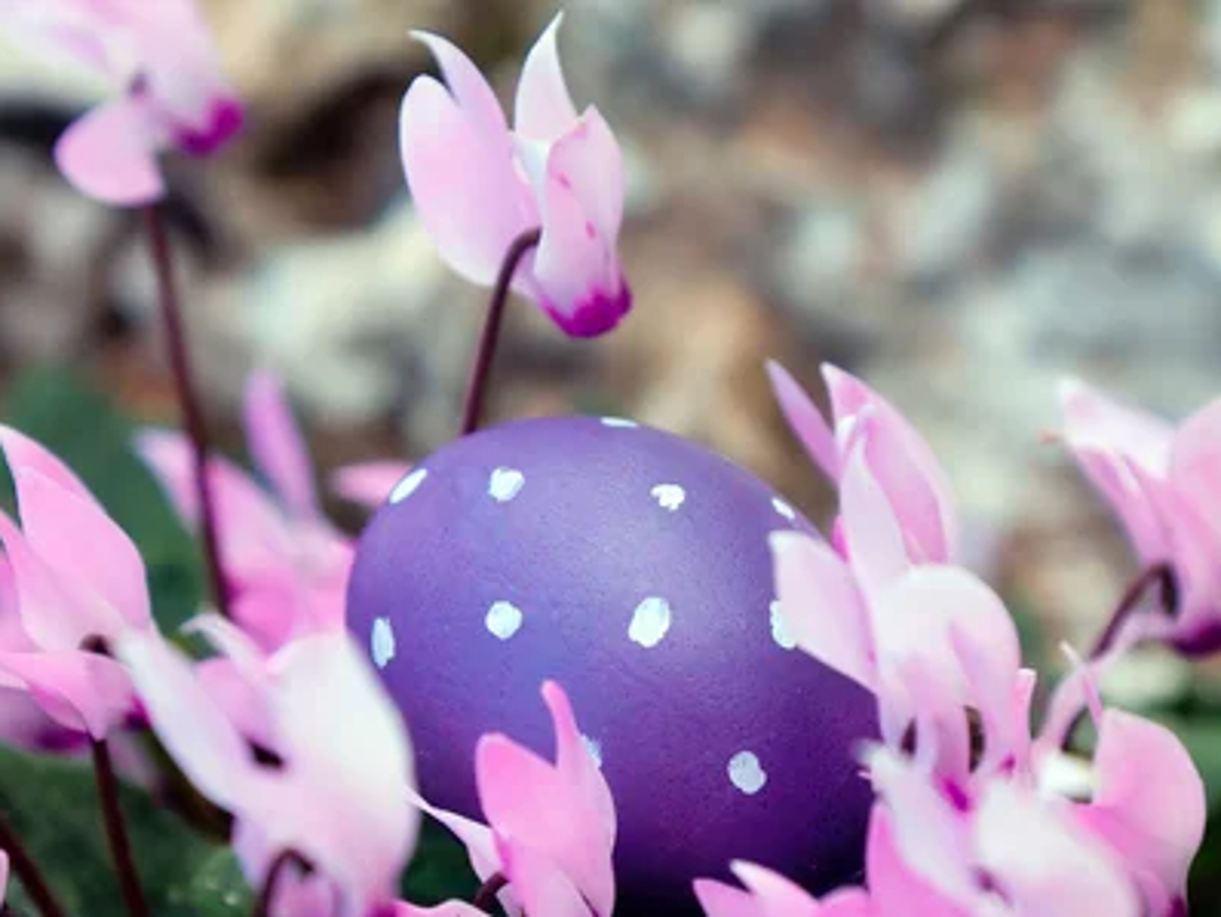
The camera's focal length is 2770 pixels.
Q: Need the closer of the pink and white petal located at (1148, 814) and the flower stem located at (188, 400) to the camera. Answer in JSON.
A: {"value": "pink and white petal"}
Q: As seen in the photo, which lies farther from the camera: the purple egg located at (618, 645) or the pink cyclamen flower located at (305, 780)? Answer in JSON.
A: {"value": "purple egg"}
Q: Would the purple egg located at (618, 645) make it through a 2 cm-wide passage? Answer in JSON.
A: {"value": false}
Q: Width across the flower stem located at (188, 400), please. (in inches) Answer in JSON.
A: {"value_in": 0.1}
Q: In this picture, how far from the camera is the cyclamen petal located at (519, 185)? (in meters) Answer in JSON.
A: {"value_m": 0.278}
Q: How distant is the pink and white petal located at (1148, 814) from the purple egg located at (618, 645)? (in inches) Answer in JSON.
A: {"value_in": 2.1}
